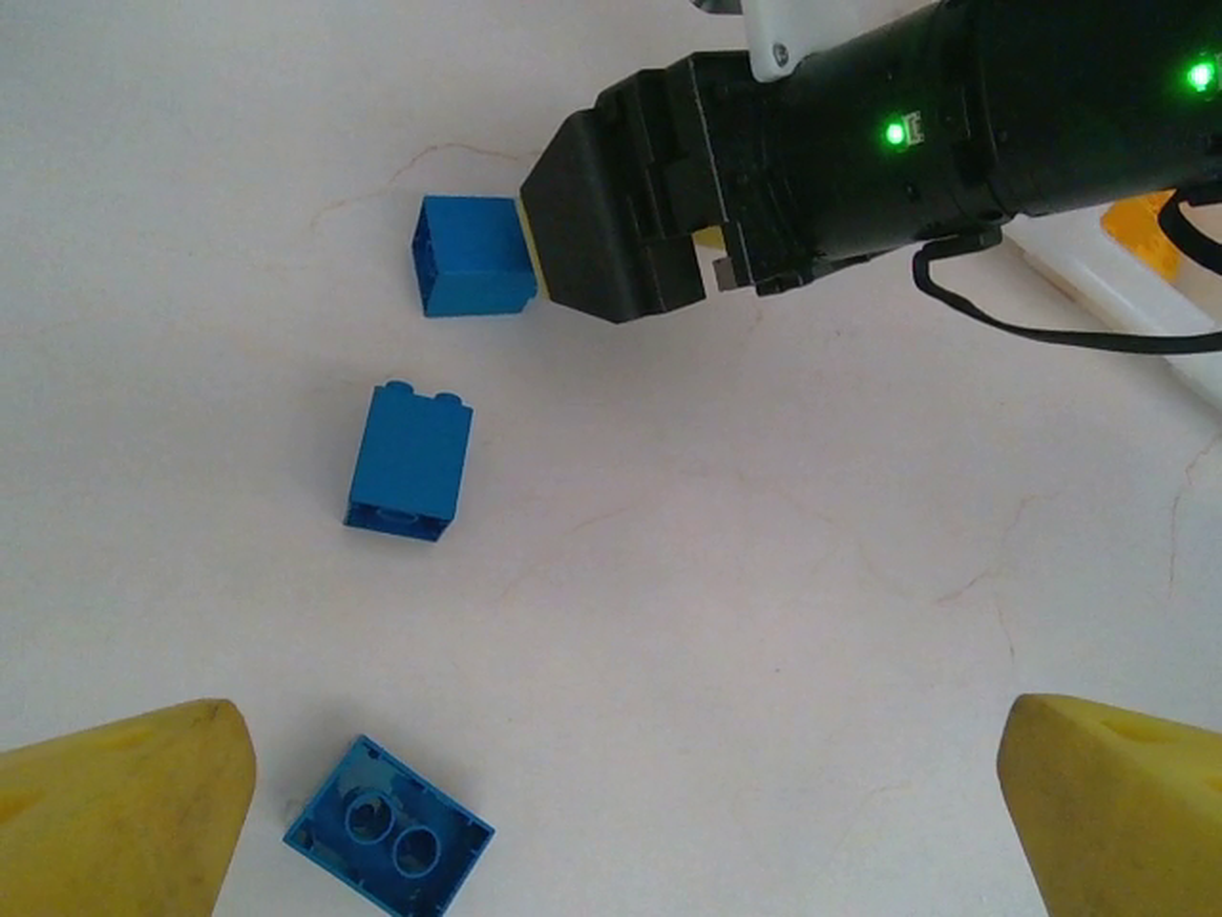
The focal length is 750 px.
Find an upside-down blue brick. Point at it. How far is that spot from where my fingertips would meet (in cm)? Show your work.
Where the fingertips would meet: pixel (624, 736), depth ≈ 9.4 cm
Upside-down blue brick: pixel (390, 835), depth ≈ 20.7 cm
Ahead = object depth - fingertip depth = 20.7 - 9.4 = 11.3 cm
Right of the fingertips ≈ -6.3 cm
Down from the fingertips ≈ 7.0 cm
Total distance = √(ahead² + right² + down²) = √(11.3² + (-6.3)² + 7.0²) = 14.7 cm
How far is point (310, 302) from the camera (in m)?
0.27
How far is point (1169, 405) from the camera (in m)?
0.44
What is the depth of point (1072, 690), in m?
0.34
